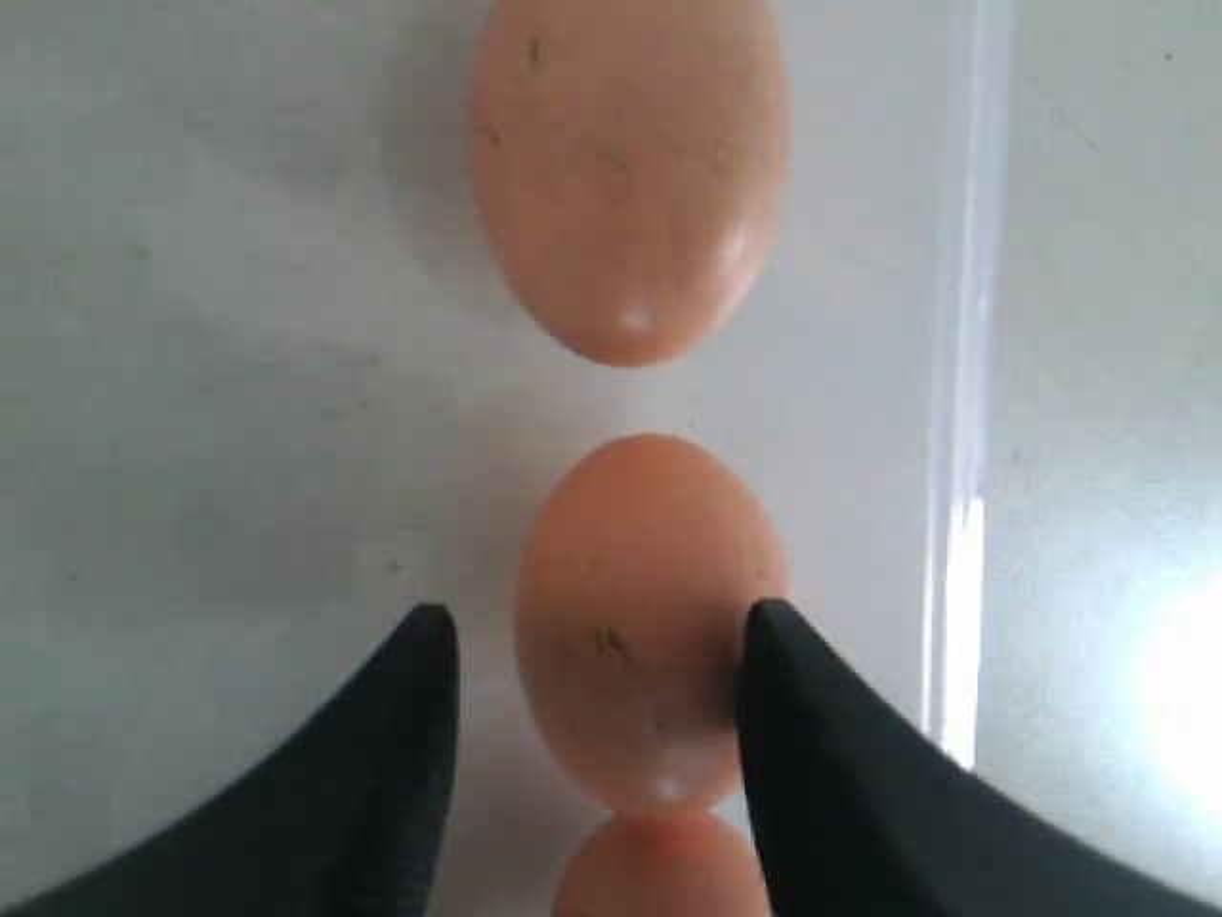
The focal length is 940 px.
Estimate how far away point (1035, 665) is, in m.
0.225
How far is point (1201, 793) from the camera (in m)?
0.269
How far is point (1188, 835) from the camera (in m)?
0.271
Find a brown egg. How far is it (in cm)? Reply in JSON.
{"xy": [652, 554], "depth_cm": 11.8}
